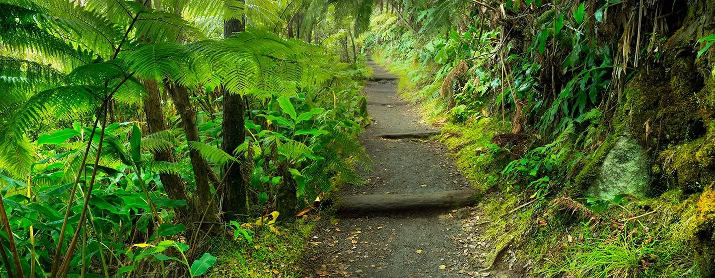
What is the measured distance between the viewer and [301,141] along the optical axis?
409 centimetres

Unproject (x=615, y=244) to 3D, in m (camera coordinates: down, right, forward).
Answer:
(0.63, 1.54, 2.54)

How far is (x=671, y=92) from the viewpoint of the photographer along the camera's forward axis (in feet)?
8.89

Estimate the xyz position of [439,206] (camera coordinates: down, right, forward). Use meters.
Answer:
(0.64, 0.78, 4.03)

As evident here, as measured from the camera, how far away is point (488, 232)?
138 inches

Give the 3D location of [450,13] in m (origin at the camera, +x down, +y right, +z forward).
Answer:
(-0.71, 0.52, 2.39)

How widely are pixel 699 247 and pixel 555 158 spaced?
4.27 feet

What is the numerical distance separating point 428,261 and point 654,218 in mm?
1511

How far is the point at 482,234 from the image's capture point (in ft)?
11.7

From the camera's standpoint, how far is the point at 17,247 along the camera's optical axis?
201 centimetres

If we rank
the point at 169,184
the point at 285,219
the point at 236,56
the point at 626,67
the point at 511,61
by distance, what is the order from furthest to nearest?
the point at 511,61 → the point at 285,219 → the point at 626,67 → the point at 169,184 → the point at 236,56

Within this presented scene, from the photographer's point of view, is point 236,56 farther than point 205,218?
No

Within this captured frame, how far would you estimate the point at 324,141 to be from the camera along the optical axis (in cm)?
390

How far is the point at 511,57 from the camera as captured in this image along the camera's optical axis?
435 cm

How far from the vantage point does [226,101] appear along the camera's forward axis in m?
2.84

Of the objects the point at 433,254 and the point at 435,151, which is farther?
the point at 435,151

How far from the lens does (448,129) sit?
19.5ft

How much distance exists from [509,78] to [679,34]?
2.00m

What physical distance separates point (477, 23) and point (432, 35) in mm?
3777

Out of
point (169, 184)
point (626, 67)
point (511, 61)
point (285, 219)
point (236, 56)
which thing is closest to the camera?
point (236, 56)

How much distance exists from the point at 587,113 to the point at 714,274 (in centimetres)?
153

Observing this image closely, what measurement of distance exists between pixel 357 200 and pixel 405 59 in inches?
318

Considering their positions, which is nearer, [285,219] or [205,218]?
[205,218]
